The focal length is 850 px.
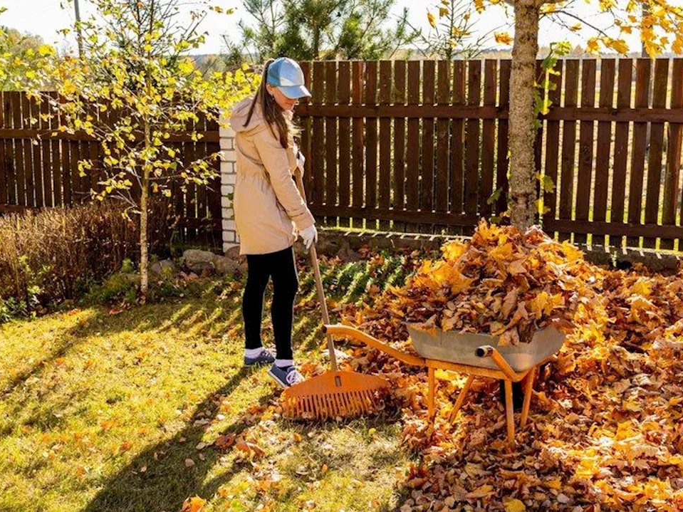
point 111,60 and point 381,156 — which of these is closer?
point 111,60

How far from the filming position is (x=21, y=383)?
5.39 metres

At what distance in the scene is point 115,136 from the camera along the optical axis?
657cm

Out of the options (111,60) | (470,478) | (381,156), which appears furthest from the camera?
(381,156)

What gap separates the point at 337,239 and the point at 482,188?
147 cm

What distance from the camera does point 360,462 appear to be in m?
4.18

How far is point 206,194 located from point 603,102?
4030 mm

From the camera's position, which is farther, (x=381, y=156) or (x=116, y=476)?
(x=381, y=156)

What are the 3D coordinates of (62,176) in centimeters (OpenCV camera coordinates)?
(-320, -91, 981)

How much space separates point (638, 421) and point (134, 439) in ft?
8.69

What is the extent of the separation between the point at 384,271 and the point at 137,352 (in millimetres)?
2419

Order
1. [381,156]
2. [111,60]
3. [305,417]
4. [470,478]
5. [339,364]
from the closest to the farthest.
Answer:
1. [470,478]
2. [305,417]
3. [339,364]
4. [111,60]
5. [381,156]

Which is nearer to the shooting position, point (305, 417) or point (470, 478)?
point (470, 478)

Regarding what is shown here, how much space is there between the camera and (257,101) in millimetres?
4657

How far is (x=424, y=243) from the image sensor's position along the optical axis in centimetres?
795

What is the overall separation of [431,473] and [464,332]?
2.29 feet

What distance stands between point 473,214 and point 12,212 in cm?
567

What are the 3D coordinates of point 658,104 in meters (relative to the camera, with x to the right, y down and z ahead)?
(2.68, -1.28, 7.18)

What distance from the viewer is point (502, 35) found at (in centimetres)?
745

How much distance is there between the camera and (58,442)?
178 inches

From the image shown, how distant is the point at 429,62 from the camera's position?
775 cm

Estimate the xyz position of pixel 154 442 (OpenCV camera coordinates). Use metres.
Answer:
(-0.99, 0.99, 4.52)

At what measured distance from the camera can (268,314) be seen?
6569mm
